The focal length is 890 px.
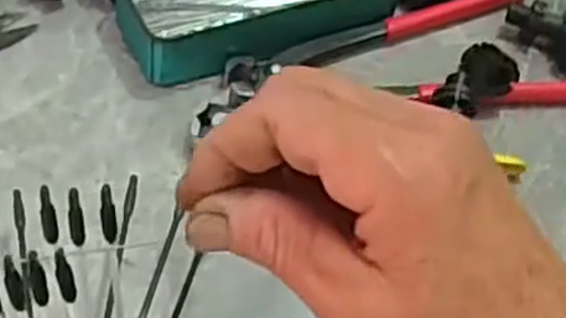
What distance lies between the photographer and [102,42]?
1.575 feet

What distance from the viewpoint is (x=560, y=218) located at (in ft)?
1.475

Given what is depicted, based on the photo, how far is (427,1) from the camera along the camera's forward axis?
51.3cm

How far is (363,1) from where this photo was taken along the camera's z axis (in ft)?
1.599

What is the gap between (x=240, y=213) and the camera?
246 mm

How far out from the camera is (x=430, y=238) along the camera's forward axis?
221 mm

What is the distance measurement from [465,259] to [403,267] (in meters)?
0.015

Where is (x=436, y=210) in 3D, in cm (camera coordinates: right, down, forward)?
(3.8, 1.3, 22.0)

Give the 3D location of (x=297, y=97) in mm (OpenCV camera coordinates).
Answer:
(4, -17, 242)

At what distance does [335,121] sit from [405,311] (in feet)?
0.169

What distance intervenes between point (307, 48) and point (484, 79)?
0.096m

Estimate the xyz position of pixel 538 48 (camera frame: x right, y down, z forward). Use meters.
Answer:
(0.149, -0.064, 0.524)

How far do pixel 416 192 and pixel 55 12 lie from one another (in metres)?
0.325

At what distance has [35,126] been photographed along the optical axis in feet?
1.447

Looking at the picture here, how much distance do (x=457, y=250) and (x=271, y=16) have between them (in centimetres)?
26.6

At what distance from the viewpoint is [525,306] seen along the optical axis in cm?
22.8

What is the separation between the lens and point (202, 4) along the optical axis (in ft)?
1.597
